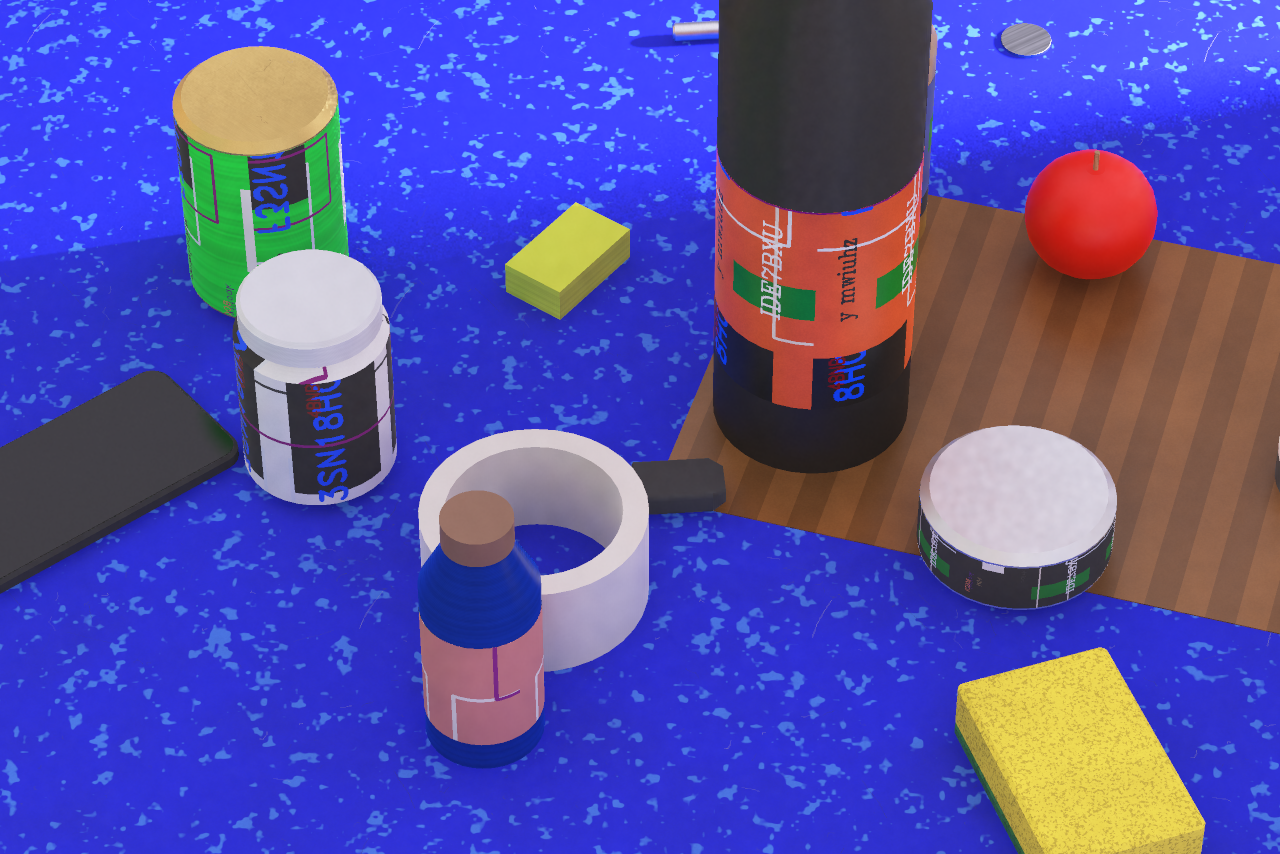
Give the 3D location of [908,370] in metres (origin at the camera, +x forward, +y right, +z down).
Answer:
(1.837, 0.119, -0.025)

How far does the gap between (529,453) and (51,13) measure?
1.420ft

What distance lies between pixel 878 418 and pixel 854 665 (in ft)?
0.418

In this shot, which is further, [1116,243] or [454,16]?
[454,16]

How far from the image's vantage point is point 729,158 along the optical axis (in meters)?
1.737

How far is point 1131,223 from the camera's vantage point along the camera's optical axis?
1.890 meters

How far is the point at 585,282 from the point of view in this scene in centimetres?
191.2

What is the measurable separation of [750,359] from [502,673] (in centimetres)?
20.7

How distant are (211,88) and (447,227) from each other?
0.152 m

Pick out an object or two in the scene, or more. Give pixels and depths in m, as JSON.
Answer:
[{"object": "can", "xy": [1016, 517], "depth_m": 1.768}, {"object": "bottle", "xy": [481, 636], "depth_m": 1.659}]

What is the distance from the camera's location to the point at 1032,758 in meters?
1.680

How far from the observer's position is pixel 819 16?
1666 mm

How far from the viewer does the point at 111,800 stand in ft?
5.590

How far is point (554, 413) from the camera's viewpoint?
186.4 cm

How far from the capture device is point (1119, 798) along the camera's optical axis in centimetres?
166.5

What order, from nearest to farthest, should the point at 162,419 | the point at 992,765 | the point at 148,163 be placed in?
the point at 992,765 < the point at 162,419 < the point at 148,163

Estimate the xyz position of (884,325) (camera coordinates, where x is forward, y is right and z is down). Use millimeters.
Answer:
(1787, 106, -44)

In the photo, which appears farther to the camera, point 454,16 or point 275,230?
point 454,16
